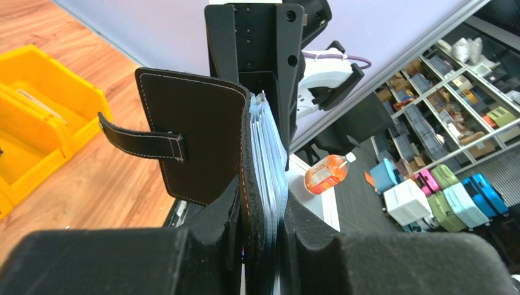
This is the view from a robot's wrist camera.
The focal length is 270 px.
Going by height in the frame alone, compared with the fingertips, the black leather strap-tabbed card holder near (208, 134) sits higher.
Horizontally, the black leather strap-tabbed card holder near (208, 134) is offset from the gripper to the left.
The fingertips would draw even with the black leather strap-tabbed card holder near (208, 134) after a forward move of 3.0 cm.
